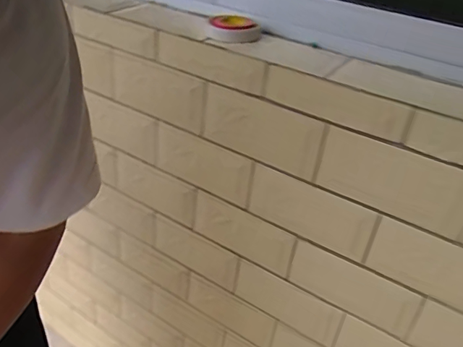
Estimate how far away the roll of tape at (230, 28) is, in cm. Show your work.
Endpoints: (206, 29), (261, 29)
True size ≈ 8.5 cm
Apparent size = 261 − 206 = 55 px
Focal length ≈ 430 px
Depth = focal length × true size / apparent size = 430 × 8.5 / 55 = 66.5 cm
